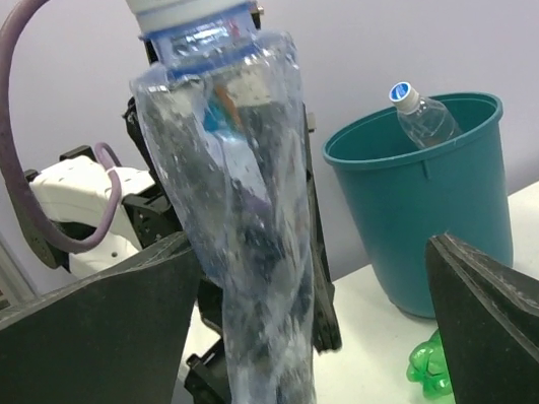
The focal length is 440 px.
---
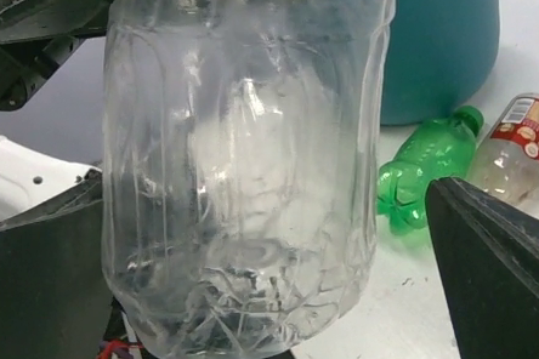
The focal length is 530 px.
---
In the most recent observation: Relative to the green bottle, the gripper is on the left.
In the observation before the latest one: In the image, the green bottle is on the right.
